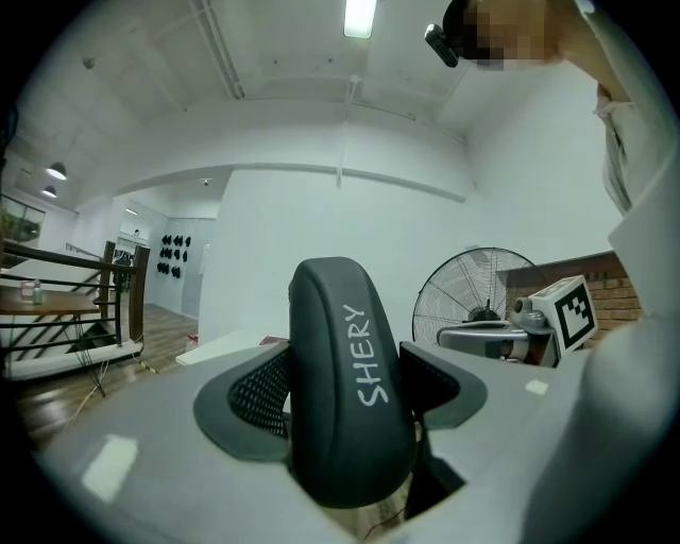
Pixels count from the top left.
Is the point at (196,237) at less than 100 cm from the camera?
no
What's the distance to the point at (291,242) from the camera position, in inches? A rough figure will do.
Somewhere near 45 in.
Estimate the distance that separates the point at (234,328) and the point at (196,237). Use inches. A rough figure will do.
~127 in
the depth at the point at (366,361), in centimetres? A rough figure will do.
It's 8 cm away.
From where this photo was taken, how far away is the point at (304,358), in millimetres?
Depth: 83 mm.
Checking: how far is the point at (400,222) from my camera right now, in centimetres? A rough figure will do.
Its depth is about 122 cm.
